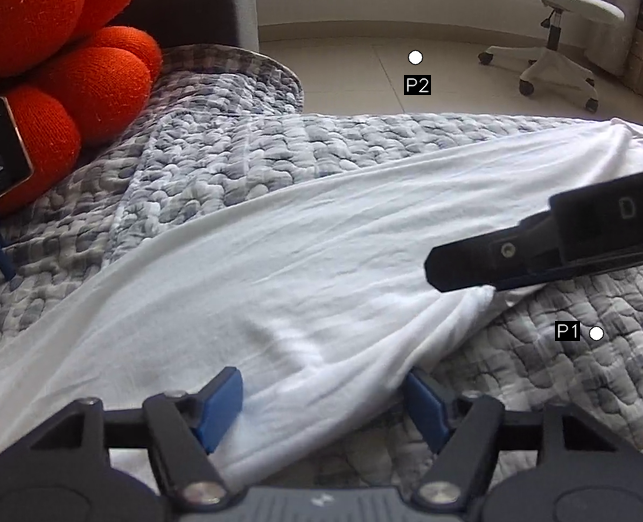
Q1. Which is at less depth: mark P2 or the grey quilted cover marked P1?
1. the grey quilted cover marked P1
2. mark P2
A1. 1.

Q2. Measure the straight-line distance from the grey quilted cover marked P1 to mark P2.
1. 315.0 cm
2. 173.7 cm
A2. 2.

